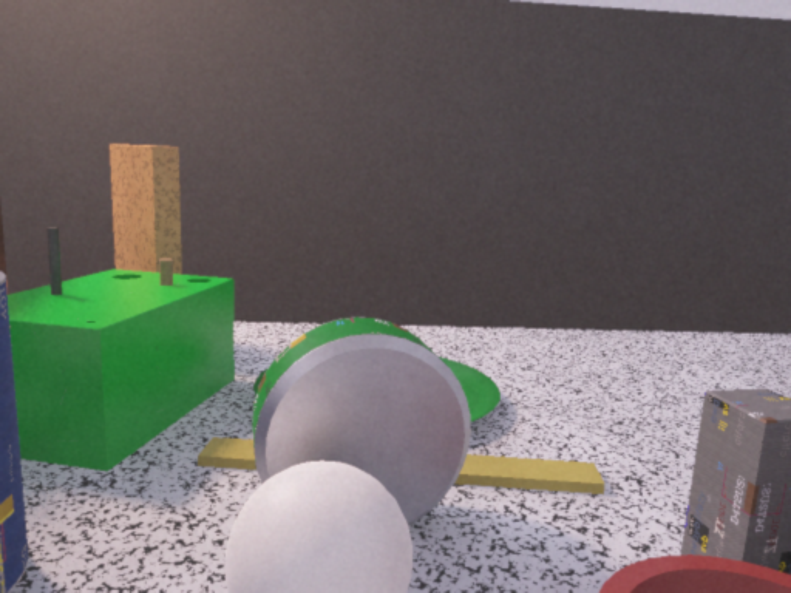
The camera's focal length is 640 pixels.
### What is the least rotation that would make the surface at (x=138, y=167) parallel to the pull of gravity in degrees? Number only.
0

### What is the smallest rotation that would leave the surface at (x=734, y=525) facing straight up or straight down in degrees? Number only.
90

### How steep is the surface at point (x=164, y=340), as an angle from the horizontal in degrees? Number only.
90

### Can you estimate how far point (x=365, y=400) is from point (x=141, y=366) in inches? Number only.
5.6

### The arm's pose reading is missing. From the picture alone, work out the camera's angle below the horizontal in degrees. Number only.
12

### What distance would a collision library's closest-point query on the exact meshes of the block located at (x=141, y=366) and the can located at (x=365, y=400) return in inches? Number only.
3.2

